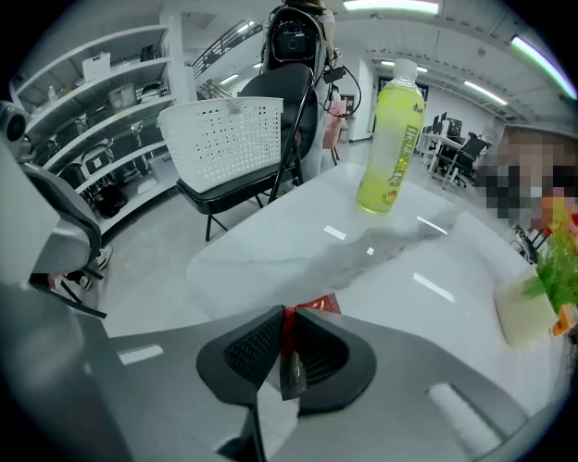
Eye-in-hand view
further back: the point at 295,215 or the point at 234,235 - The point at 295,215.
the point at 295,215–the point at 306,233 distance - 1.6 inches.
camera-nearest of the point at 306,233 and the point at 245,277 - The point at 245,277.
the point at 228,265 depth (from camera) - 5.8 inches.
the point at 180,229 vs the point at 336,292 nearer camera - The point at 336,292.
distance the point at 245,277 to the point at 336,292 - 3.6 inches.
Euclidean distance the point at 180,229 to the point at 228,265 - 42.0 inches.
